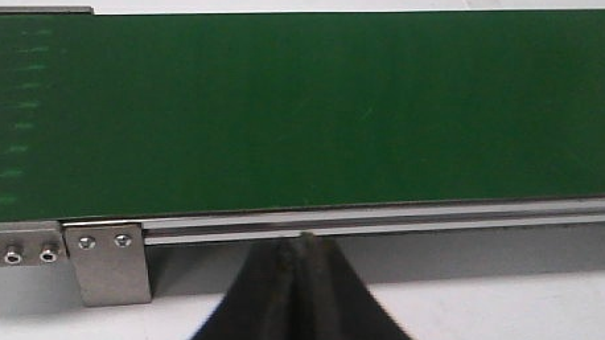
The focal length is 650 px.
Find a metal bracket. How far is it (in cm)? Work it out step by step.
Location: (108, 259)
Endpoints: (75, 267), (147, 262)
Size in the image = sqrt((147 - 75)^2 + (267 - 262)^2) = 72 px
True size: about 3.3 cm
Distance from the camera = focal length * true size / size in the image = 650 * 3.3 / 72 = 29.8 cm
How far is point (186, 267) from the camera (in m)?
0.355
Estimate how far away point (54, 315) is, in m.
0.331
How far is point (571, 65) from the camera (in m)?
0.387
